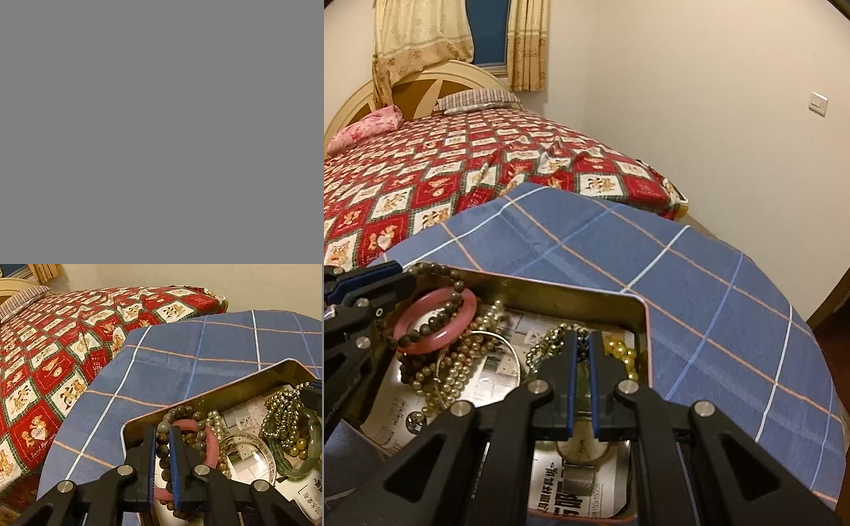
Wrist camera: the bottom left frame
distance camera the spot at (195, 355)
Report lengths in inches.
11.1 inches

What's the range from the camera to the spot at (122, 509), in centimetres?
7.1 centimetres

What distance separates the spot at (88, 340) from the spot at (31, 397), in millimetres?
168 millimetres

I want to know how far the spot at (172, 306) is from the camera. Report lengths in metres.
0.438 metres

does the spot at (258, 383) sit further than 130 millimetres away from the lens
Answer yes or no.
Yes

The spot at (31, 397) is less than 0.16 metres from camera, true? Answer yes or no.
No

